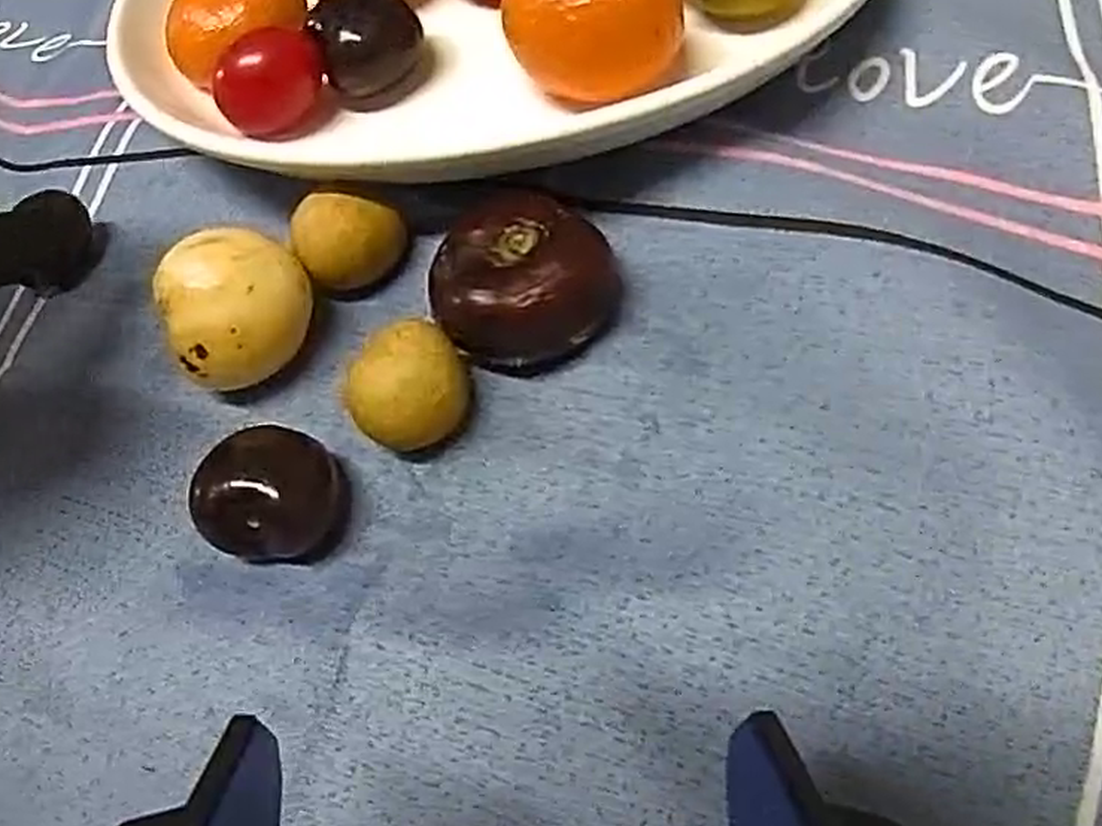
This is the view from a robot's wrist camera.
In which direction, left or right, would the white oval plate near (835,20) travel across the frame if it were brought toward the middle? left
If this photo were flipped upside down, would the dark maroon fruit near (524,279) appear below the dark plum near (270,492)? yes
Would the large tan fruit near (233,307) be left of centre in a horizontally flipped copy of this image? no
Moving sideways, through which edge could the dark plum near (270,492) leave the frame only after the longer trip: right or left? right
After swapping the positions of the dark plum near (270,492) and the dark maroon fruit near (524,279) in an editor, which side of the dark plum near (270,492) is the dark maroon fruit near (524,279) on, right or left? left
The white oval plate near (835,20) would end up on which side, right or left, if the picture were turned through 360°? right
